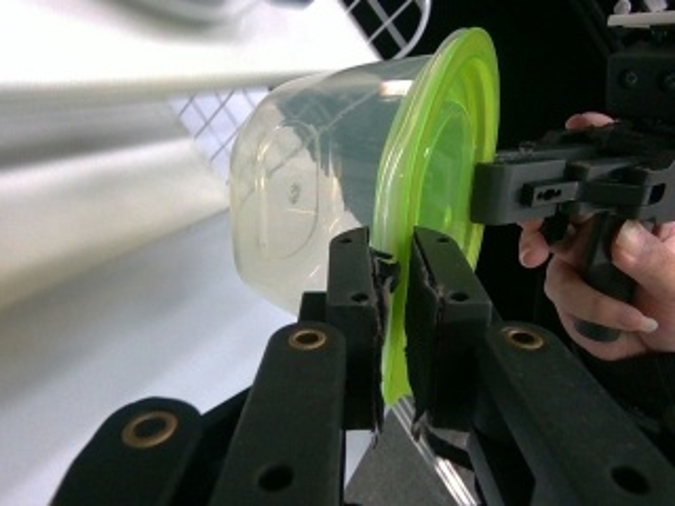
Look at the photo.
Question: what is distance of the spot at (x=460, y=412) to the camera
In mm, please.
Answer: Approx. 81 mm.

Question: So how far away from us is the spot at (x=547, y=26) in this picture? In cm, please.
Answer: Approx. 97.3 cm.

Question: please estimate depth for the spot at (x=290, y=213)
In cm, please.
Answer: Approx. 16.3 cm.

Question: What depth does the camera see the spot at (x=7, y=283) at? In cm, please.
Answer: Approx. 26.0 cm.

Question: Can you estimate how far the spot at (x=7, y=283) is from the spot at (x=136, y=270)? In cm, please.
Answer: Approx. 8.5 cm.

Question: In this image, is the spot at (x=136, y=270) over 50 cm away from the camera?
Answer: Nope.

